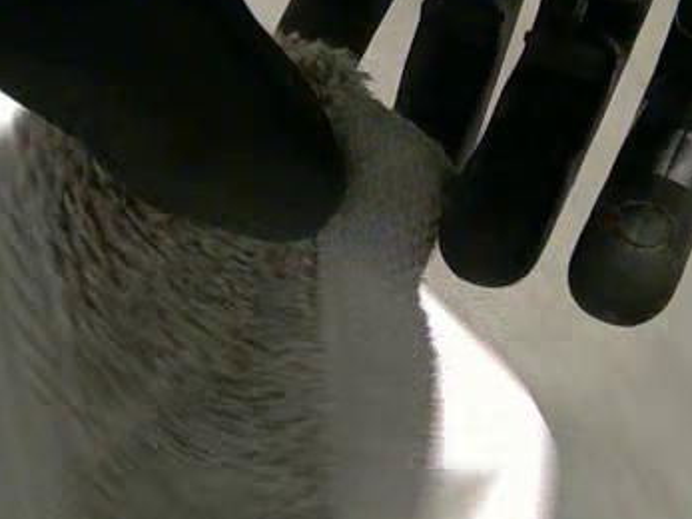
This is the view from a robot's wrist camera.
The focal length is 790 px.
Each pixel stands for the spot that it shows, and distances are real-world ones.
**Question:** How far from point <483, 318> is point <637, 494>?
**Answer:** Roughly 18.1 centimeters

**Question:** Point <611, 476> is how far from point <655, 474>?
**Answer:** Roughly 3.3 centimeters

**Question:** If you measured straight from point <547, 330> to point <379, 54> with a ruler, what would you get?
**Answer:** Roughly 24.5 centimeters

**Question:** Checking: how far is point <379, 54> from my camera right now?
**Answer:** Roughly 59.3 centimeters

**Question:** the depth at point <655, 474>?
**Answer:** Roughly 59.0 centimeters

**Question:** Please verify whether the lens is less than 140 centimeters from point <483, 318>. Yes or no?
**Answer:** Yes

